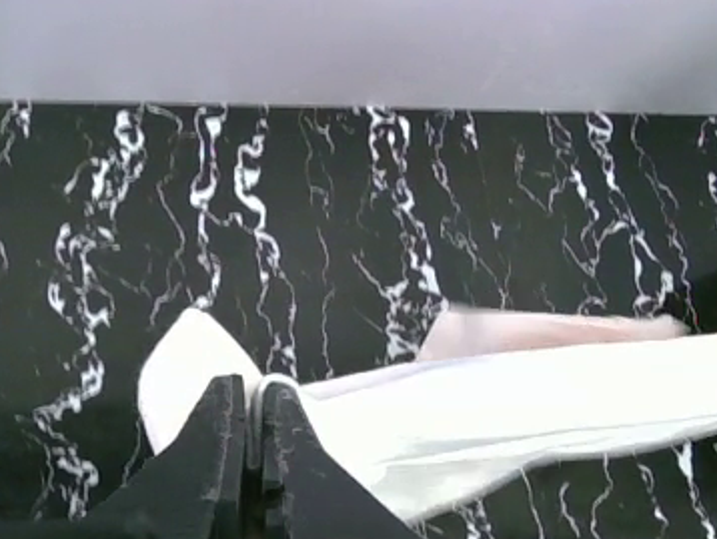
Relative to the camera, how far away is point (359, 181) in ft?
2.33

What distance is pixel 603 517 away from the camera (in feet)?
2.03

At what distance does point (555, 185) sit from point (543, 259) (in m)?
0.08

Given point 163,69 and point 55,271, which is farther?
point 163,69

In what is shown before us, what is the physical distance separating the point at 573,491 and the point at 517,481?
0.04 meters

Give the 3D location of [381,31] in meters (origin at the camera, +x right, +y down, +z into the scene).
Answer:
(0.018, -0.197, 0.660)

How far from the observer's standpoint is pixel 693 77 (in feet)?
2.55

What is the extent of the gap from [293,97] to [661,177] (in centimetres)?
36.1

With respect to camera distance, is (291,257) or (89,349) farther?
(291,257)

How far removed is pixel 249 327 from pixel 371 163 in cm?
19.9

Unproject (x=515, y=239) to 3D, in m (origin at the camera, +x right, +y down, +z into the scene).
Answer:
(0.138, -0.026, 0.717)

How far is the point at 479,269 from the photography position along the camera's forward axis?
2.280ft

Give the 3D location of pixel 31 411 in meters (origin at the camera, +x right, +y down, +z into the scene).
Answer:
(-0.244, 0.106, 0.555)

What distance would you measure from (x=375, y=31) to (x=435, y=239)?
0.18m

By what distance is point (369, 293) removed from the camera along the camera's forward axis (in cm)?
66.1

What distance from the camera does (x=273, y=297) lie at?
2.102 feet

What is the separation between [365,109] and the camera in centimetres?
74.9

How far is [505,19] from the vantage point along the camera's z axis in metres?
0.67

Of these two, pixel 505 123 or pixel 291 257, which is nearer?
pixel 291 257

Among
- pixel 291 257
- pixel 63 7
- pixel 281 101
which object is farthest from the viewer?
pixel 281 101

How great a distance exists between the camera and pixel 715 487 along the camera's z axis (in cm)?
65.0

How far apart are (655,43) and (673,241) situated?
0.583ft

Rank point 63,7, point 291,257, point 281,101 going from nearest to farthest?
1. point 63,7
2. point 291,257
3. point 281,101
